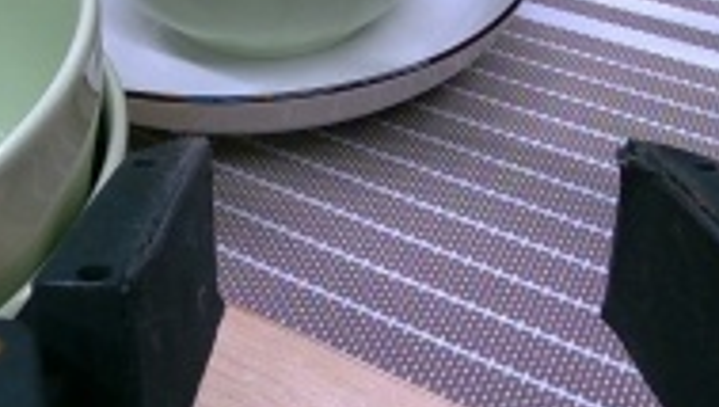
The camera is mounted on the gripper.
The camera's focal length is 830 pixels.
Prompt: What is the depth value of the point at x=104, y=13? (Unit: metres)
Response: It's roughly 0.271 meters from the lens.

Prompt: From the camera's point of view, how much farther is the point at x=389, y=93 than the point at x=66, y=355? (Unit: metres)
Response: Just about 0.139 meters.

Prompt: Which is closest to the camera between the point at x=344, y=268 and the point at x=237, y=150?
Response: Going with the point at x=344, y=268.

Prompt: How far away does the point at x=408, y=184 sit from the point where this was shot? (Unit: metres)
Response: Roughly 0.221 meters.

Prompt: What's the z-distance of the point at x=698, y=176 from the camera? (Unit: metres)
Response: About 0.093 meters from the camera.

